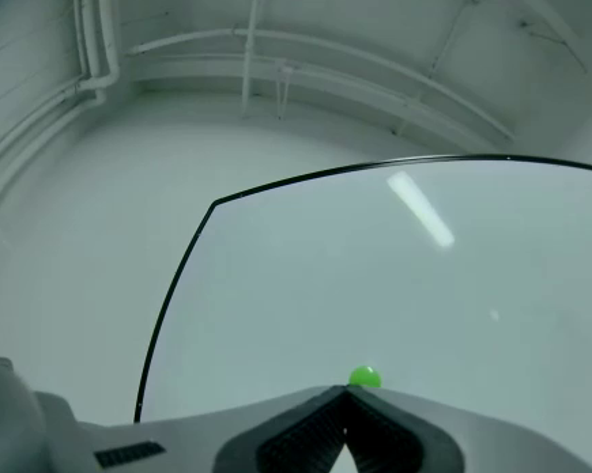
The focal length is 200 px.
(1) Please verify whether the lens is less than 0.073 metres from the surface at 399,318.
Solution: nope
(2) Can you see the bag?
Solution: nope
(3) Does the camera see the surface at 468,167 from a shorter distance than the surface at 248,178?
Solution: yep
